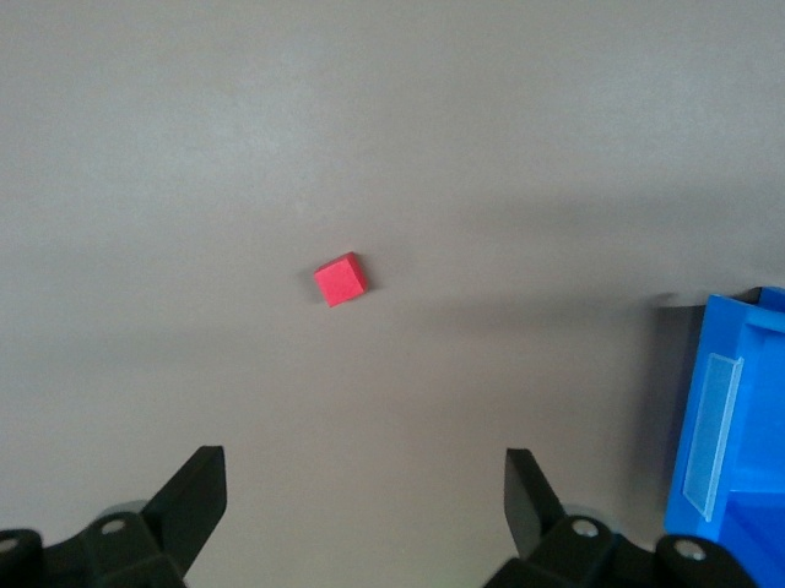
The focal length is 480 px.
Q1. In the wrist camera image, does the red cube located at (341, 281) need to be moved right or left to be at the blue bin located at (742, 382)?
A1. right

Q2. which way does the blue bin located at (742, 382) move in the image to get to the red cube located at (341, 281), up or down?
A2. up

